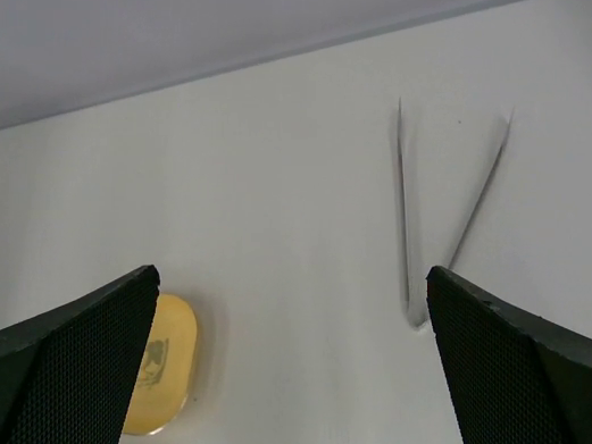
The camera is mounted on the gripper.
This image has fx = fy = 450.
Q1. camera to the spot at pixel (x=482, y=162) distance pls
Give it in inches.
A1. roughly 20.0 inches

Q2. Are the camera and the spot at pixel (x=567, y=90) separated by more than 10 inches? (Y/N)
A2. Y

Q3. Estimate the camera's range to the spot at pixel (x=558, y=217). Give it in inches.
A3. roughly 18.1 inches

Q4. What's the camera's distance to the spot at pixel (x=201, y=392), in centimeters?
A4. roughly 47.5 centimeters

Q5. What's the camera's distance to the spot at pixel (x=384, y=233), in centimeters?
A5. roughly 50.0 centimeters

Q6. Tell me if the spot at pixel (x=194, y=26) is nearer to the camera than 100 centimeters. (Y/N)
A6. Y

